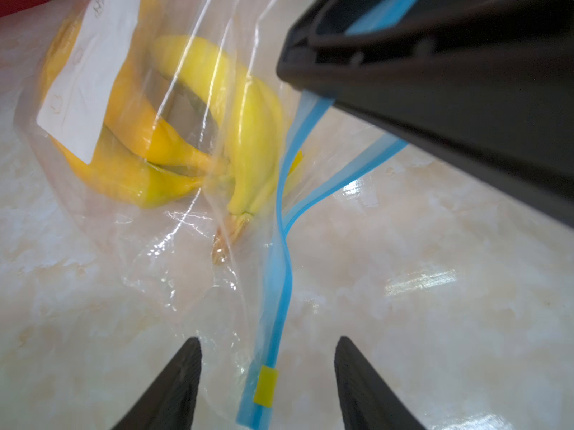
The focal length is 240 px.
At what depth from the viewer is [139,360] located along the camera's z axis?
176 millimetres

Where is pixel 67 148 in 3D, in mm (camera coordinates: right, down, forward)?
(-129, -36, 131)

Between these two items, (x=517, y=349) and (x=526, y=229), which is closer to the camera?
(x=517, y=349)

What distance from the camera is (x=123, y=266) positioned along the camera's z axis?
20.1 centimetres

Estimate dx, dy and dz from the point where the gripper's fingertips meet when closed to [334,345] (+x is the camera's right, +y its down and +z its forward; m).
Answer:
(0.040, 0.037, 0.077)

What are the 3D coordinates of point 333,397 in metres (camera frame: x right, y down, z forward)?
(0.030, 0.112, 0.163)

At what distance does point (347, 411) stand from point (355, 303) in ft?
0.326

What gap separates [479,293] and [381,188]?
9.6 centimetres

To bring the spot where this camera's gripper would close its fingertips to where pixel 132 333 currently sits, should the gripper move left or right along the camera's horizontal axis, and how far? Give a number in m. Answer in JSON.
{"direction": "left", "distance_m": 0.115}

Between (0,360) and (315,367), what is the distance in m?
0.253

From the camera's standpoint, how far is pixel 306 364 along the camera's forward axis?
0.557 feet

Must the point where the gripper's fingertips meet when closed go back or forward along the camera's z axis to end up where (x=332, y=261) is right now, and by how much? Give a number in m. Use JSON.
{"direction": "forward", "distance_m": 0.096}

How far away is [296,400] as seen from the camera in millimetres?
163

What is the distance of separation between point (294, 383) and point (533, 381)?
0.146 metres

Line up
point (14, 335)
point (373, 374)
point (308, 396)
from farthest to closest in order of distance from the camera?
1. point (14, 335)
2. point (308, 396)
3. point (373, 374)

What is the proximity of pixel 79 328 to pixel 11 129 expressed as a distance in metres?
0.270

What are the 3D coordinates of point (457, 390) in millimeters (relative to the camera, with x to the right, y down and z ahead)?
(106, 103, 161)

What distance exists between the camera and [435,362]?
0.546ft

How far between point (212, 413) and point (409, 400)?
0.129 metres

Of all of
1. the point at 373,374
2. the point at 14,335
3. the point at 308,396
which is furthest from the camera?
the point at 14,335

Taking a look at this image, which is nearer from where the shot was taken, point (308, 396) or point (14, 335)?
point (308, 396)

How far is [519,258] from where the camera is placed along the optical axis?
18.5cm

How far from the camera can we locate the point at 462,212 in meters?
0.199

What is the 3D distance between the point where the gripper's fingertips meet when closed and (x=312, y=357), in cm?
9.0

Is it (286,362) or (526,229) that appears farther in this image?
(526,229)

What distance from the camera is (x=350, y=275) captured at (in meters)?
0.188

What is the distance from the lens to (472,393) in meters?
0.160
